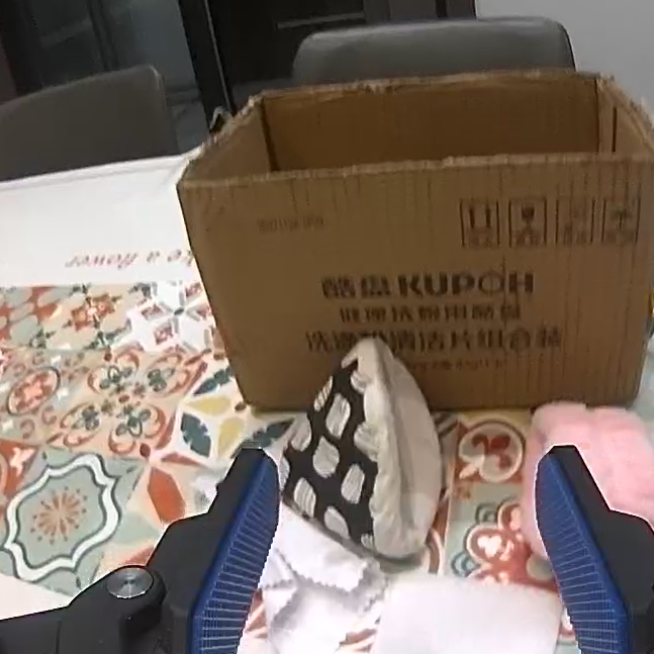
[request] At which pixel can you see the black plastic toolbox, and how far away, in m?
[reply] Not in this picture
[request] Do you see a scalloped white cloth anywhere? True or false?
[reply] True
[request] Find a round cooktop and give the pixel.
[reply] Not found
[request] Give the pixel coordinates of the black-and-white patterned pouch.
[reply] x=372, y=472
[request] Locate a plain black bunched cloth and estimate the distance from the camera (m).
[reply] No plain black bunched cloth in this image
